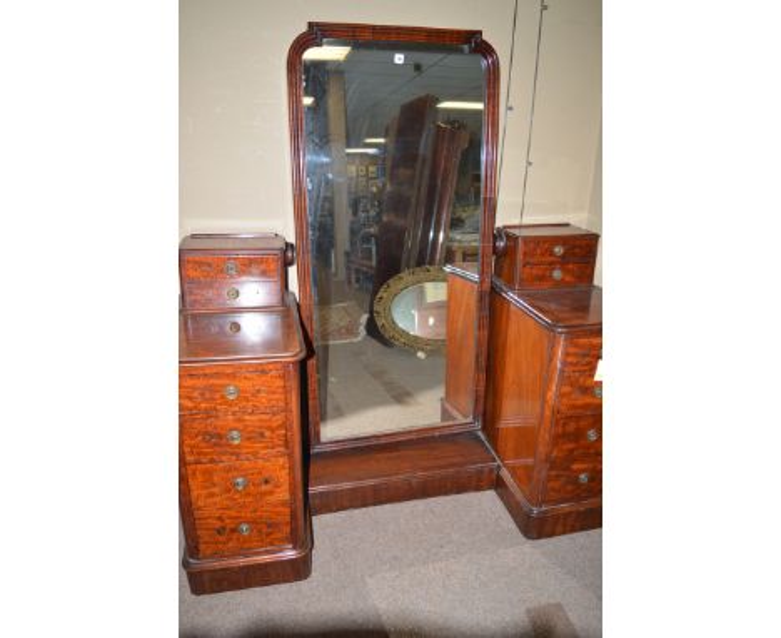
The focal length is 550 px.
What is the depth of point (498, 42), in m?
1.855
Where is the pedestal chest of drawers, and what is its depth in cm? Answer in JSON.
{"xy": [546, 405], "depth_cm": 172.1}
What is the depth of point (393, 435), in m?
2.133
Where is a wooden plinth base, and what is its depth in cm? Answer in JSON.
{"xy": [399, 471], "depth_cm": 202.8}
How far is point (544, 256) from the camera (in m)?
1.906
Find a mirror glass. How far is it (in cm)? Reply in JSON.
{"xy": [389, 221], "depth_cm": 191.9}
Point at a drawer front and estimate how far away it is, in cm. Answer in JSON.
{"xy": [232, 436], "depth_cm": 151.8}
